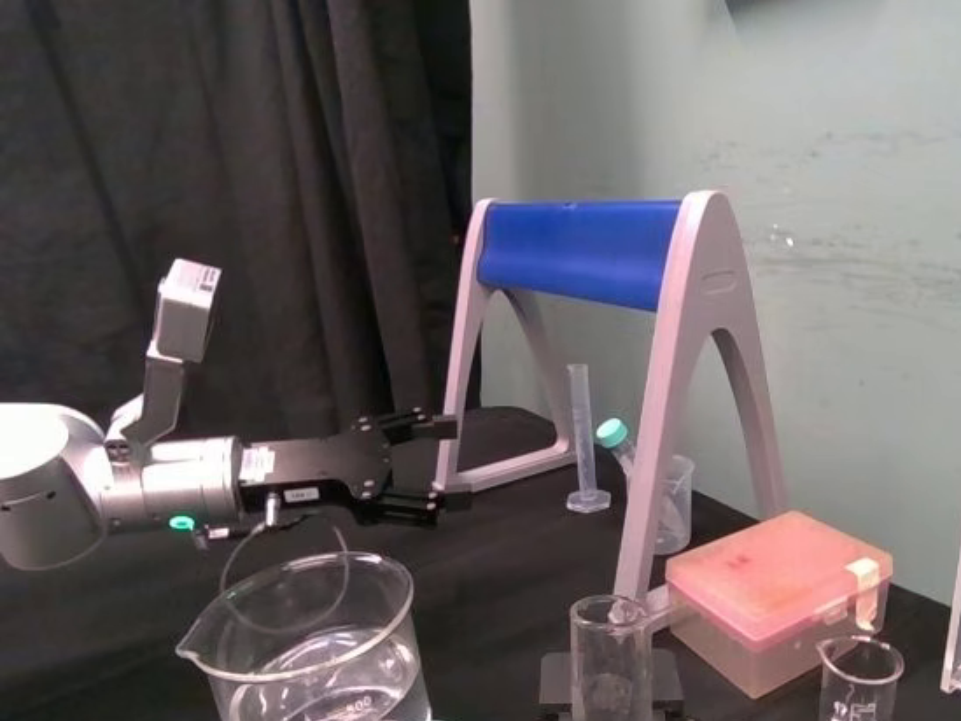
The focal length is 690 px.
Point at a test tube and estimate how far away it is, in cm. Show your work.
Pixel: (611, 653)
Edges: (571, 706), (651, 703)
Apparent span = √((651 − 571)² + (706 − 703)²) = 80 px
Actual span ≈ 1.7 cm
Distance = focal length × actual span ÷ apparent span = 690 × 1.7 ÷ 80 = 14.7 cm
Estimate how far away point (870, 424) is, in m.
0.782
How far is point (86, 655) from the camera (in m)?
0.480
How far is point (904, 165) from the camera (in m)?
0.676
